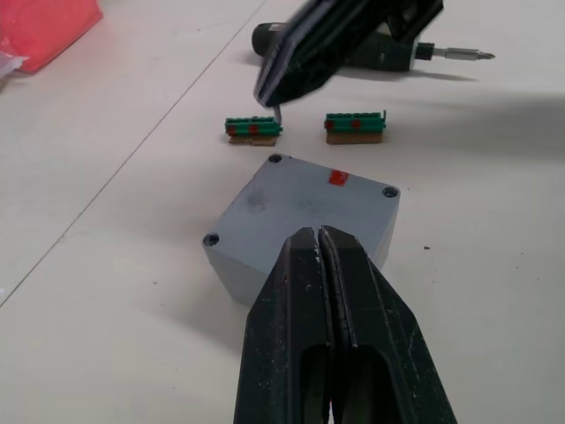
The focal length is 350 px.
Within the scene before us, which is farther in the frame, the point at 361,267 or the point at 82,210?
the point at 82,210

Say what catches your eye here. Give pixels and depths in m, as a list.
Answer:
- electric screwdriver (388, 55): 0.324 m
- lid (305, 204): 0.171 m

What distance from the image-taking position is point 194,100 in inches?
14.05

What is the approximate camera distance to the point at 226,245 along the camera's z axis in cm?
16.4

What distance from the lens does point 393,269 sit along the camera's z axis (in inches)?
8.12

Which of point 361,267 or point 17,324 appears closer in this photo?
point 361,267

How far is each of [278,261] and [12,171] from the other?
0.363 meters

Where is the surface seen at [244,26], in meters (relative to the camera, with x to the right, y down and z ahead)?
(-0.051, -0.239, 0.450)

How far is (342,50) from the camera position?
14.5cm

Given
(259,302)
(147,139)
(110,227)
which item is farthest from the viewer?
(147,139)

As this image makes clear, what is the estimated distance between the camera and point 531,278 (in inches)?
7.55

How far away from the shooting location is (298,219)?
16.7 cm

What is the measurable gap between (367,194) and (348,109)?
0.165 meters

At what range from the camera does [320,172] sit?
0.185m

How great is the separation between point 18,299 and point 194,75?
27.6 cm

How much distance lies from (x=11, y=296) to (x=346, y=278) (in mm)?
268

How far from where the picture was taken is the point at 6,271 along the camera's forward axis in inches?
9.94

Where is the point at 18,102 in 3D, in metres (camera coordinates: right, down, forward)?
(-0.315, -0.127, 0.406)
